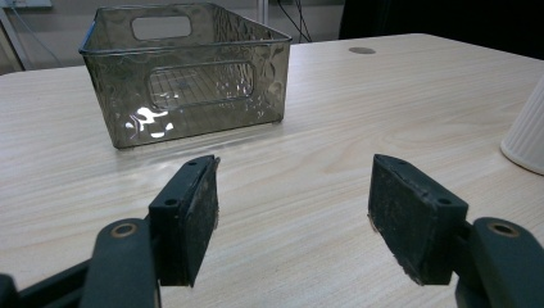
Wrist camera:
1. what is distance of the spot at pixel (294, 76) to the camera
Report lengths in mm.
Somewhere near 389 millimetres.
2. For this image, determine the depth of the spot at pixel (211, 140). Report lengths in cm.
It's roughly 24.2 centimetres from the lens.
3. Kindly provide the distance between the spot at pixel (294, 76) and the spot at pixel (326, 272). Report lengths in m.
My estimate is 0.299 metres.
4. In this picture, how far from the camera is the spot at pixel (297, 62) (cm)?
It's about 44.4 centimetres away.
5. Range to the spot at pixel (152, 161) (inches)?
Maybe 8.5 inches.
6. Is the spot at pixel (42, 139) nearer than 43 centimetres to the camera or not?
yes
